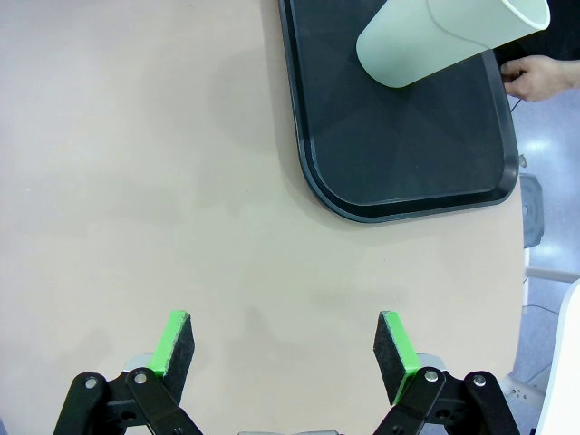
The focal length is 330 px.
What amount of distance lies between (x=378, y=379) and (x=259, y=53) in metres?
0.320

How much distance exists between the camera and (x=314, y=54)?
26.0 centimetres

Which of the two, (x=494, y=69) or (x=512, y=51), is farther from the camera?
(x=512, y=51)

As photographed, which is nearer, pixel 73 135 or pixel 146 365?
pixel 146 365

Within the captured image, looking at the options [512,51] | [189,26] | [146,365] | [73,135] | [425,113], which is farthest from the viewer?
[512,51]

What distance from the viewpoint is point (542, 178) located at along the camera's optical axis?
1.527 metres

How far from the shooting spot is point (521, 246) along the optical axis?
329 millimetres

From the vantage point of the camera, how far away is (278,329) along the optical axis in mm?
262

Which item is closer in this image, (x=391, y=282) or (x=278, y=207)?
(x=278, y=207)

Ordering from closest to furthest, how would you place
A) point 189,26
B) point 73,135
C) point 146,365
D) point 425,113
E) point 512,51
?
point 146,365 → point 73,135 → point 189,26 → point 425,113 → point 512,51

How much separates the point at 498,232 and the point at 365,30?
0.842 feet

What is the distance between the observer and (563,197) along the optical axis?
159.7cm

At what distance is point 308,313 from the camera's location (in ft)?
0.879

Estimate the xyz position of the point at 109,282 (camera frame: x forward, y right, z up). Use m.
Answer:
(0.229, -0.144, -0.046)

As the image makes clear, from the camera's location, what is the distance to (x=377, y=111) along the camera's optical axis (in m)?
0.275

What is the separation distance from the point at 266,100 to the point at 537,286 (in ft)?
6.511

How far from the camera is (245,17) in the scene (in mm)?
251

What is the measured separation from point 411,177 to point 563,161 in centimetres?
219.0

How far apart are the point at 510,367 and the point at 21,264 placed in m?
0.556

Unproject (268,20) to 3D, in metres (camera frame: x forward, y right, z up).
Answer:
(0.256, -0.020, 0.185)

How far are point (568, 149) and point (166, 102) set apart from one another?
250.2 centimetres

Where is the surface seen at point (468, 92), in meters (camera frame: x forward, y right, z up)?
(0.304, 0.196, 0.145)

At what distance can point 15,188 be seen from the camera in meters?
0.206
